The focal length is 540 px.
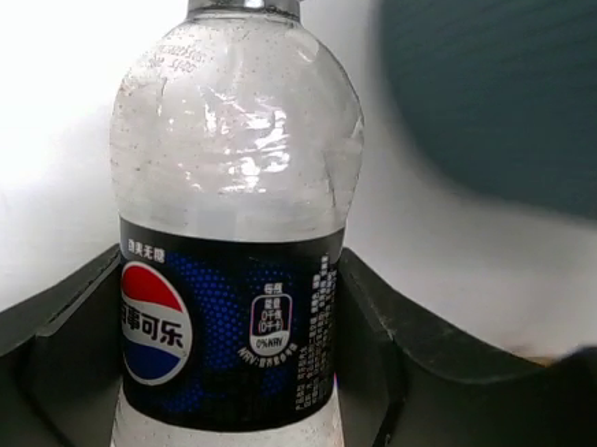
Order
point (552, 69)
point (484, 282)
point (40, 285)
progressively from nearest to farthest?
point (552, 69) → point (40, 285) → point (484, 282)

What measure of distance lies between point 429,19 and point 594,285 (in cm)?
20.7

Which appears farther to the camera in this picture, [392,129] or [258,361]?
[392,129]

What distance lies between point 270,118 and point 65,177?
0.15 metres

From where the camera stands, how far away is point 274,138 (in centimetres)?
10.3

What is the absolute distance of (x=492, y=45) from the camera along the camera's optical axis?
169 millimetres

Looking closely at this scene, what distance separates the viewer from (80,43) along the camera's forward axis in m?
0.21

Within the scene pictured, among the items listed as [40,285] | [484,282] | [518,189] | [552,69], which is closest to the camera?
[552,69]

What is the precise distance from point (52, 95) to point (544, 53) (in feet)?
0.59

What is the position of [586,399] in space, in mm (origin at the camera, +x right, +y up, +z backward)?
(21, -13, -41)

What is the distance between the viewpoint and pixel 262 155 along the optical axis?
0.10m

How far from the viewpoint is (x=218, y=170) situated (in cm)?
10.0

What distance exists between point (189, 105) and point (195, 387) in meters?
0.06

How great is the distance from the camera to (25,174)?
213 mm

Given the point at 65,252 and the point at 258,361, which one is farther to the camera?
the point at 65,252

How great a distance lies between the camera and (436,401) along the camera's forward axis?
0.06m

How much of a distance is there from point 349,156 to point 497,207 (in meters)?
0.21

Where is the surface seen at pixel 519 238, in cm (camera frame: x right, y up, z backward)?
(12.1, -0.8, -30.7)

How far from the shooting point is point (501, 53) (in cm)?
16.5

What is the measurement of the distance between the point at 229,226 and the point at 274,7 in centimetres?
4.8

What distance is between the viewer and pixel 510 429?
5.2 cm

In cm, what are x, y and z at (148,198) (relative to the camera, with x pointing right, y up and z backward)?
(-3.0, 0.5, -10.6)

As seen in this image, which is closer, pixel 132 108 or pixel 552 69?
pixel 132 108
